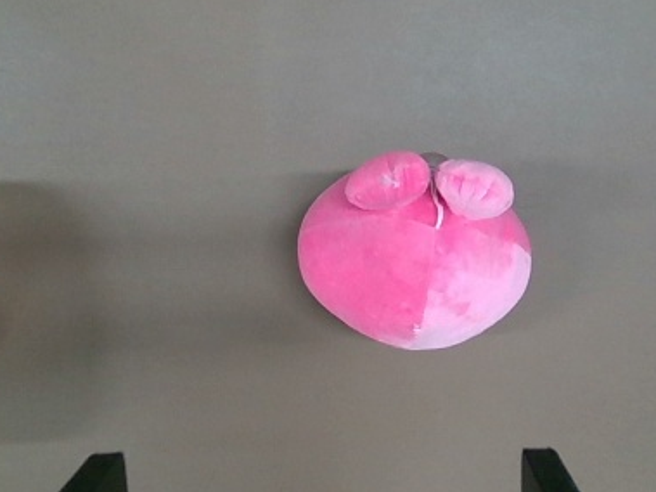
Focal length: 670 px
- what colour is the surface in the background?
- It's a plain grey.
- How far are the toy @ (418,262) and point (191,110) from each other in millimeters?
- Measured point to point, the toy @ (418,262) and point (191,110) are 273mm apart.
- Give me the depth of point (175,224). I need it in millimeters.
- The photo places point (175,224) at a depth of 637mm.
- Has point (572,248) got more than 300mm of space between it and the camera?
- yes
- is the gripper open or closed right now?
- The gripper is open, with its two jaws well apart.
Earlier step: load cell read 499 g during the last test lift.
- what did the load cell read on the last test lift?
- 499 g
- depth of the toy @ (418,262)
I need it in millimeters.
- From where the picture was taken, the toy @ (418,262) is about 475mm away.
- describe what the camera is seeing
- A round pink plush with two small rounded bits and a thin loop at the top sits on a plain grey surface, with two dark gripper jaws at the bottom edge and a soft shadow on the left.
